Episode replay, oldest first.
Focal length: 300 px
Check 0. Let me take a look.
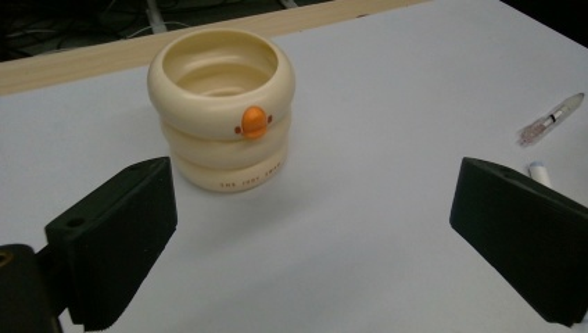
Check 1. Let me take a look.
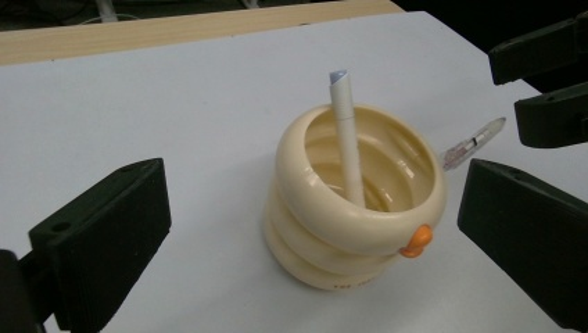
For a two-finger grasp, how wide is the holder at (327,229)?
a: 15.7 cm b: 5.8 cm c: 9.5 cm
c
